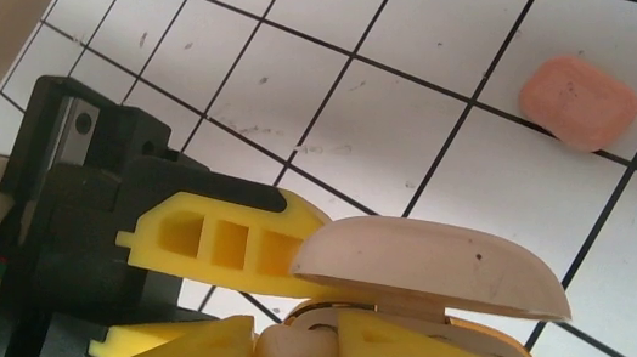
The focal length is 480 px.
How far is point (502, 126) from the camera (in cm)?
31.2
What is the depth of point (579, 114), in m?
0.28
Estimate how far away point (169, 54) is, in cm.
46.7
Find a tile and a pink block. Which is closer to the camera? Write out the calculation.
Tile: pixel (445, 23), depth ≈ 35.1 cm
Pink block: pixel (569, 97), depth ≈ 28.2 cm
Compare the depths: 28.2 < 35.1
Answer: pink block
